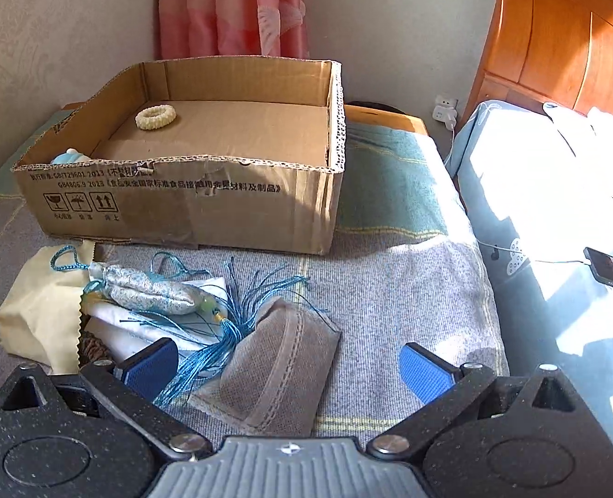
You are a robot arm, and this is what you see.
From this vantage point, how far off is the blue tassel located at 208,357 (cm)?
16.2 cm
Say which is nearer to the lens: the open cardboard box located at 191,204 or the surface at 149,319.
the surface at 149,319
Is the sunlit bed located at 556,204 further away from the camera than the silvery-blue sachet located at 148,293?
yep
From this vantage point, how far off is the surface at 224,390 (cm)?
15.7 cm
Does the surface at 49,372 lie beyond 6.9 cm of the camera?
yep
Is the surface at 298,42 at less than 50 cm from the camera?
nope
